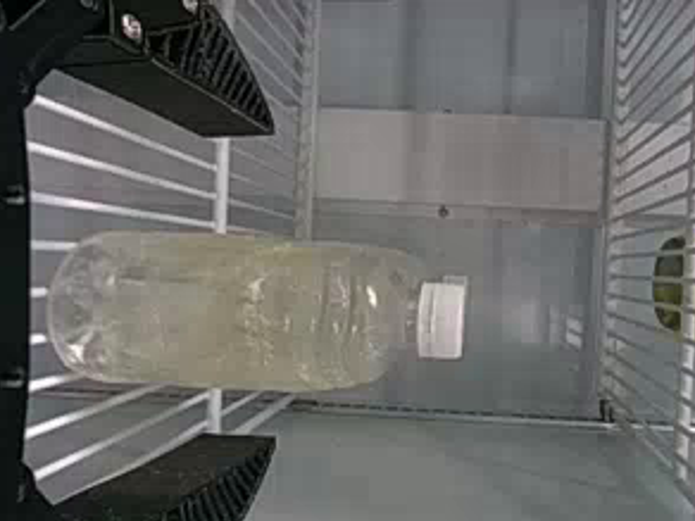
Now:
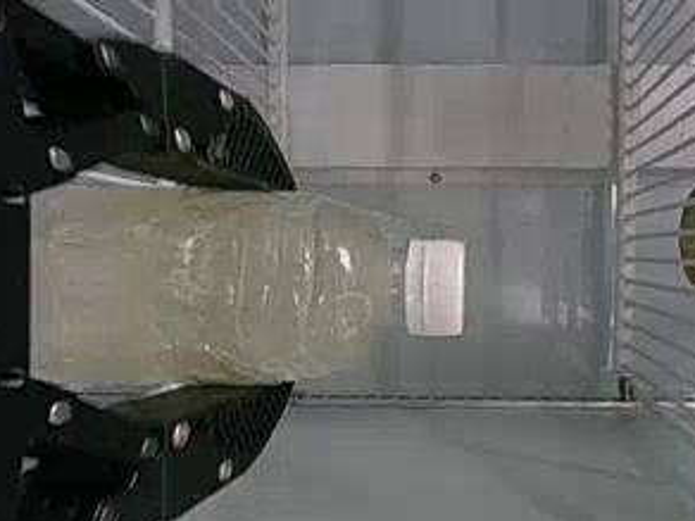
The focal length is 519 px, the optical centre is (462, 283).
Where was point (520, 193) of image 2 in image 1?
[519, 230]
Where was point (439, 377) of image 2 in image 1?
[439, 392]
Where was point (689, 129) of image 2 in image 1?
[672, 180]
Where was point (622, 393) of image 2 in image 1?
[602, 414]
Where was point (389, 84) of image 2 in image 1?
[406, 128]
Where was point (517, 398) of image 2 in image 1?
[509, 414]
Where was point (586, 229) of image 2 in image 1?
[578, 264]
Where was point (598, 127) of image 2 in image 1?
[592, 175]
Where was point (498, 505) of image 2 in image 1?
[489, 507]
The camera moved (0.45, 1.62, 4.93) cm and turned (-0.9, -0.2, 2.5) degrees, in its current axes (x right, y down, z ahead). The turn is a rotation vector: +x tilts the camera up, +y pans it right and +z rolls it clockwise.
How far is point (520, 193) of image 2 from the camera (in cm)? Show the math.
Match in image 1: (519, 230)
Lens distortion: small
Corrected for the turn = (519, 230) rotated by (0.9, 0.2, -2.5) degrees = (518, 219)
Shift in y = 219 − 193 = 26 px
Pixels from centre = 219 − 283 = -64 px
Depth = (focal length × move down − pixels from centre × move ahead) / shift = (519 × 1.62 − (-64) × 4.93) / 26 = (840.78 − (-315.52)) / 26 = 1156.3 / 26 = 44.5 cm
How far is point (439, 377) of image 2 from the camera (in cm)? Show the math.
Match in image 1: (439, 392)
Lens distortion: small
Corrected for the turn = (439, 392) rotated by (0.9, 0.2, -2.5) degrees = (445, 384)
Shift in y = 384 − 377 = 7 px, too small to triangulate
Depth ≈ 45.6 cm
